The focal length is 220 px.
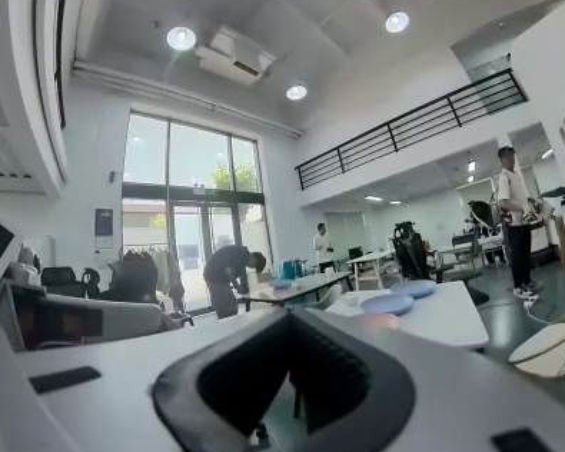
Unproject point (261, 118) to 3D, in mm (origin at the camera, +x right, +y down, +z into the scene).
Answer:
(-605, -2927, 5441)

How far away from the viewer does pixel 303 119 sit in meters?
6.355

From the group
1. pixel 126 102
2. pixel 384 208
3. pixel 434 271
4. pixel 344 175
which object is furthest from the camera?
pixel 384 208

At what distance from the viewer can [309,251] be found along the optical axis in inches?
249.48

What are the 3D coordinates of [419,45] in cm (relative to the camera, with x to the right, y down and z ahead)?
(323.2, -422.9, 352.8)

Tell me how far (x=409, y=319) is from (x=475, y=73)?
724.7 cm

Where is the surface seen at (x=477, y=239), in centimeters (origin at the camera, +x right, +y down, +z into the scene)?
(383.7, 34.9, 339.6)

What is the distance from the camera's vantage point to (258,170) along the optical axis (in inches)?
233.86

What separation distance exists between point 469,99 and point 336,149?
135.21 inches

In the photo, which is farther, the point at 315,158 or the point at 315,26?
the point at 315,158

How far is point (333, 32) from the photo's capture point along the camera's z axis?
13.245ft

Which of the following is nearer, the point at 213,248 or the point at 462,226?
the point at 213,248

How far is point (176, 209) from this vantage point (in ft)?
13.943

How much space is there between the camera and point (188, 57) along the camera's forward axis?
3.965 meters

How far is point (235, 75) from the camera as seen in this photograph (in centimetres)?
415.7

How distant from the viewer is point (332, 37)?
4204 mm

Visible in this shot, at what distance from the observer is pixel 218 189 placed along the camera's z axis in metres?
4.941

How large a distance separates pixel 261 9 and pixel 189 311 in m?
6.434

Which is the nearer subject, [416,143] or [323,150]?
[416,143]

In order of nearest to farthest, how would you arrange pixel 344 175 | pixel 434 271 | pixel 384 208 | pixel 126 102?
1. pixel 434 271
2. pixel 126 102
3. pixel 344 175
4. pixel 384 208

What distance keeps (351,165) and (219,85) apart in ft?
13.254

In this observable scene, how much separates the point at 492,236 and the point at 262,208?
17.466 feet

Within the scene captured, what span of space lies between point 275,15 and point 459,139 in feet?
15.327
